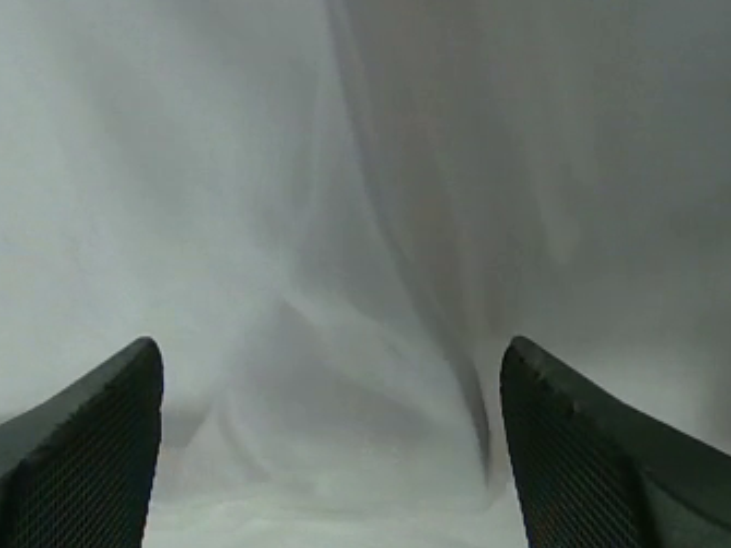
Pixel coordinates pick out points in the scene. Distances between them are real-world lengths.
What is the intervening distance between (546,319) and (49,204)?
10.7cm

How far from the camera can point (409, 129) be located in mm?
143

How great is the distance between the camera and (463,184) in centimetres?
14.5

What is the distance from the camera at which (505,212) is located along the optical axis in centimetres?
14.5

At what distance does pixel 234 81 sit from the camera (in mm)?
148

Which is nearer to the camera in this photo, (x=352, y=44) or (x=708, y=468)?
(x=708, y=468)

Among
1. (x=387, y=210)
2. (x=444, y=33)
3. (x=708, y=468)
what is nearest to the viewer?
(x=708, y=468)

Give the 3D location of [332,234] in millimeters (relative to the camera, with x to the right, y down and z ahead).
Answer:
(-6, -8, 160)

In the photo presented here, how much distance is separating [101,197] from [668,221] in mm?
110

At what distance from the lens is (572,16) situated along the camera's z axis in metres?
0.12

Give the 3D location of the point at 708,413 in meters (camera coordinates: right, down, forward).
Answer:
(0.062, 0.025, 0.155)

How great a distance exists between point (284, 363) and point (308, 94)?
0.06m

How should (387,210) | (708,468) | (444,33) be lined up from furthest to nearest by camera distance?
(387,210) > (444,33) > (708,468)

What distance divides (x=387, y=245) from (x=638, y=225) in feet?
0.15

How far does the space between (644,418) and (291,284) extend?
0.08 metres

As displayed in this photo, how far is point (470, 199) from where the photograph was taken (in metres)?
0.15

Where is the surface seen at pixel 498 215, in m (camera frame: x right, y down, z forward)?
(0.023, -0.010, 0.146)

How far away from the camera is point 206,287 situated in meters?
0.18

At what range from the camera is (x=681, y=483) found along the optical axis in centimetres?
8.6

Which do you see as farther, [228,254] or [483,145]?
[228,254]

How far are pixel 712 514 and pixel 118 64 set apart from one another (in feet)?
0.41

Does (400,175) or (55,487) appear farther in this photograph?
(400,175)

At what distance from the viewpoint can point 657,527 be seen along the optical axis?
0.263 ft
